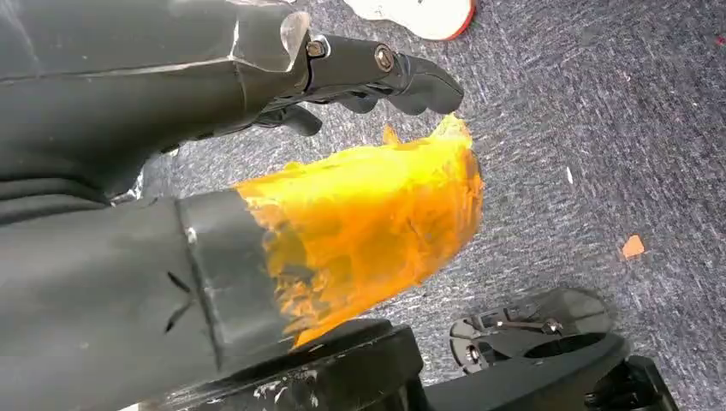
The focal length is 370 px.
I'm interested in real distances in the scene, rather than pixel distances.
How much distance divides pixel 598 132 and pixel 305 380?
578mm

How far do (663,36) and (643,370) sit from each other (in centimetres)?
52.2

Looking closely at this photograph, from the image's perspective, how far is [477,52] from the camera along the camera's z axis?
2.114ft

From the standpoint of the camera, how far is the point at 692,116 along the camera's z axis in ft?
1.560

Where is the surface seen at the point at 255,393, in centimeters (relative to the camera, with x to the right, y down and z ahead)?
(-3.1, 5.1, 10.0)

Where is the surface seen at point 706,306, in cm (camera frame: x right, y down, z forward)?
(42.2, 12.3, 45.3)

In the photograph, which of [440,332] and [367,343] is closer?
[367,343]

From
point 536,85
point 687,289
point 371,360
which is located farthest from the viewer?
point 536,85

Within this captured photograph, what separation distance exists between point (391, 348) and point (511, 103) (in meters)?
0.575

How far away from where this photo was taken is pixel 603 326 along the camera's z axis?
0.501 metres

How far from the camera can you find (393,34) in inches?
29.21

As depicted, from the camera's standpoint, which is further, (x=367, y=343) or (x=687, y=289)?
(x=687, y=289)

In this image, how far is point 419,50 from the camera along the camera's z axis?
2.326ft

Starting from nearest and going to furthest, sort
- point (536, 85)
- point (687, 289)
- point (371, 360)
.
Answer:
point (371, 360) < point (687, 289) < point (536, 85)

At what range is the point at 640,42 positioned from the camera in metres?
0.511

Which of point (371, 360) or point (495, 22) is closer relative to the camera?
point (371, 360)

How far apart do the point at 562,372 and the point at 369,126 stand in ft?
2.116

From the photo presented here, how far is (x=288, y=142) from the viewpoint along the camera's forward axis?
2.983 feet

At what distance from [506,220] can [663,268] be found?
21.0 centimetres

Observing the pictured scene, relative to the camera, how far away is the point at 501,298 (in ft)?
1.924

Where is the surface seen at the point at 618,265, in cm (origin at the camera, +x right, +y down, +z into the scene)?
(34.7, 8.0, 50.5)

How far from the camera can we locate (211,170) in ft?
3.514
